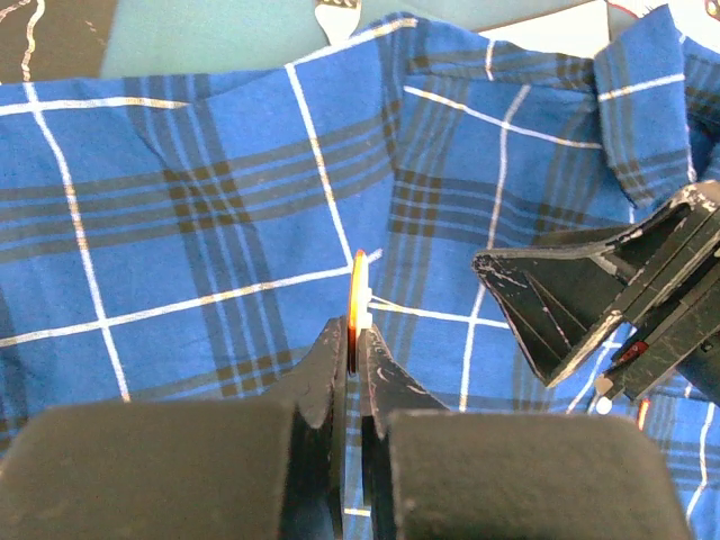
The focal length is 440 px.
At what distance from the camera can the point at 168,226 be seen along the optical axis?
0.724ft

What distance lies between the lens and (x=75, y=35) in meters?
0.216

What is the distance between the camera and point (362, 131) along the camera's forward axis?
0.226m

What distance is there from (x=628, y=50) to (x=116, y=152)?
0.959 feet

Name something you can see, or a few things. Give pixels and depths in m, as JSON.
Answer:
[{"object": "brooch", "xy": [358, 295], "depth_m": 0.134}]

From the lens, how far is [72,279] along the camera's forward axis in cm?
20.7

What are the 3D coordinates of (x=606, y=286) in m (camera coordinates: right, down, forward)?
(0.099, 0.005, 0.175)

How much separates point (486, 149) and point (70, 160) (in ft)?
0.739

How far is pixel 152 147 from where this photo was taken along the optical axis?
0.213 meters

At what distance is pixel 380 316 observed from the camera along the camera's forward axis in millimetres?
243

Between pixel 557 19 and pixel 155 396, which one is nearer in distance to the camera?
pixel 155 396

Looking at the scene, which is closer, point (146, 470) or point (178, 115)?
point (146, 470)

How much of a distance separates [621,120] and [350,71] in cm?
17.5

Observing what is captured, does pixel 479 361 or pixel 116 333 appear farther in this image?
pixel 479 361

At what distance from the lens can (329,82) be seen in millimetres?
213

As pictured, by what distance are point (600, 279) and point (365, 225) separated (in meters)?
0.116

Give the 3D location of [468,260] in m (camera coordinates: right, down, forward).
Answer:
(0.063, -0.008, 0.259)

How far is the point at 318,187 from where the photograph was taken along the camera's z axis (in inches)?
8.84
